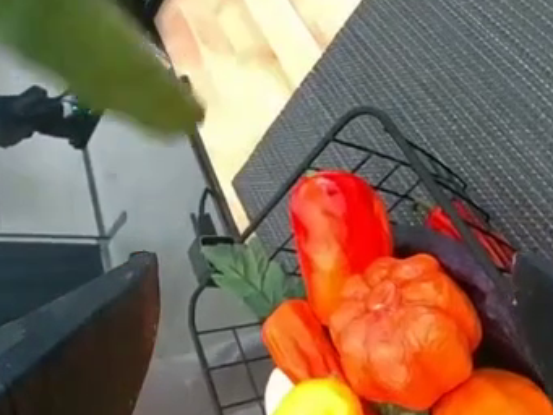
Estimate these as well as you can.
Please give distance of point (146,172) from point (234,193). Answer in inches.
79.8 inches
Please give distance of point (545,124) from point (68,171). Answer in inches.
129.5 inches
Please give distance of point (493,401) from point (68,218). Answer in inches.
126.9 inches
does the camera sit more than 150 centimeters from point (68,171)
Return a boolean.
true
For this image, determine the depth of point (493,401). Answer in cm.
25.4 centimeters
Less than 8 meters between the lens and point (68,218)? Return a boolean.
true
